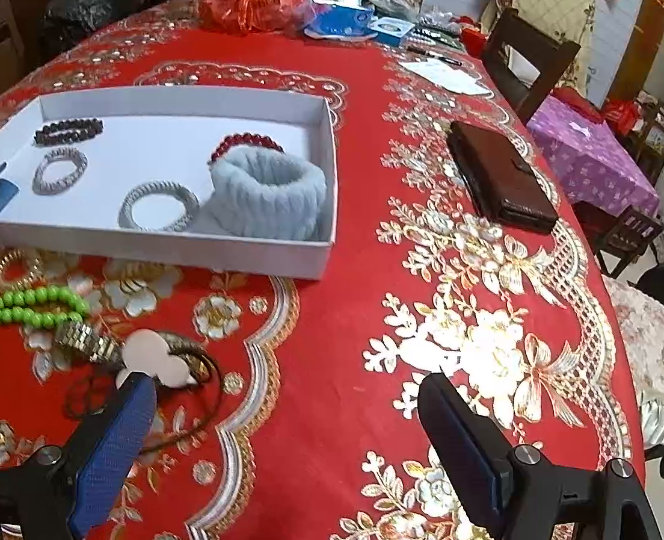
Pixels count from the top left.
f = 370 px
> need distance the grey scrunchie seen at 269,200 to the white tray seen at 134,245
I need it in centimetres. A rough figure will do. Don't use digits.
nine centimetres
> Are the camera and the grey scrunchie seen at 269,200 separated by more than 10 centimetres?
yes
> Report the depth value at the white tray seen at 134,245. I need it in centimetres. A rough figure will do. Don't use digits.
twenty centimetres
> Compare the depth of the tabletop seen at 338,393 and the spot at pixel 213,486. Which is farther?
the tabletop seen at 338,393
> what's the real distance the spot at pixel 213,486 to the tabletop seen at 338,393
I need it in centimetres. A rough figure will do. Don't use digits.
eight centimetres
